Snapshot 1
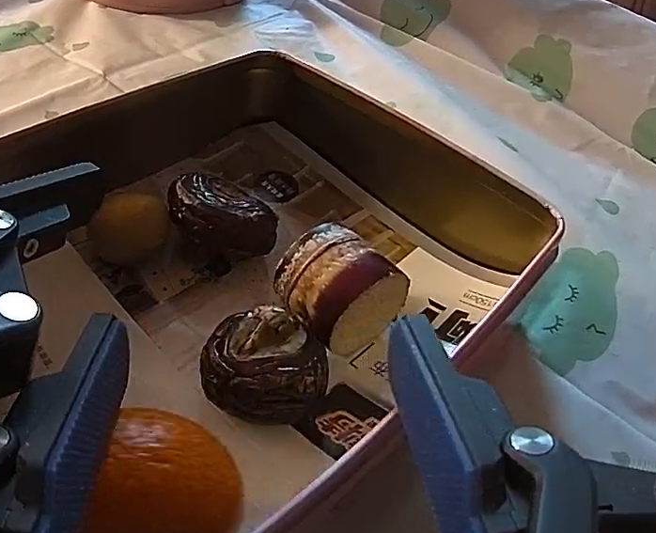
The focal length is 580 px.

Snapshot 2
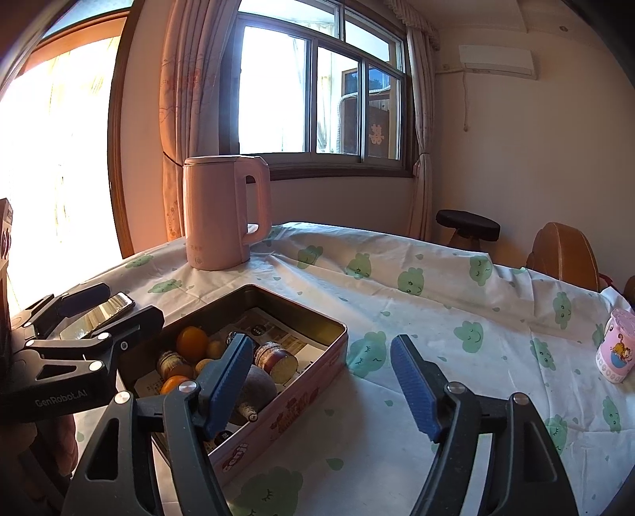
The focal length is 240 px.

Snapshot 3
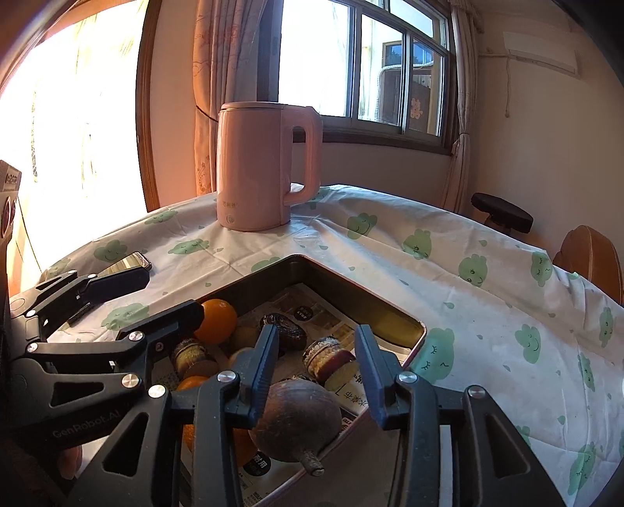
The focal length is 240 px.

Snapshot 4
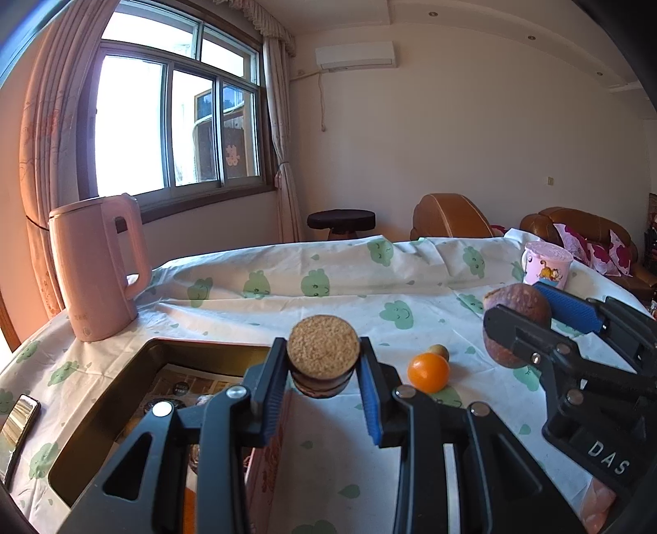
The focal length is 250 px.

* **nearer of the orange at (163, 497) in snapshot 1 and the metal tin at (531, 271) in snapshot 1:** orange
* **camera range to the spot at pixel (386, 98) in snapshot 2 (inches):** 69.0
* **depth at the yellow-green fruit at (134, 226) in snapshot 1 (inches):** 7.2
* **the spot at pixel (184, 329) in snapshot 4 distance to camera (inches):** 12.2
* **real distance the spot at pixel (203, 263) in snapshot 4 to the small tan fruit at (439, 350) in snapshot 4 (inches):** 15.1
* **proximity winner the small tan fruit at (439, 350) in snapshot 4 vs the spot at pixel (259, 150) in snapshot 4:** small tan fruit at (439, 350) in snapshot 4
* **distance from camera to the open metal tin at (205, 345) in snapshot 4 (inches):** 8.4
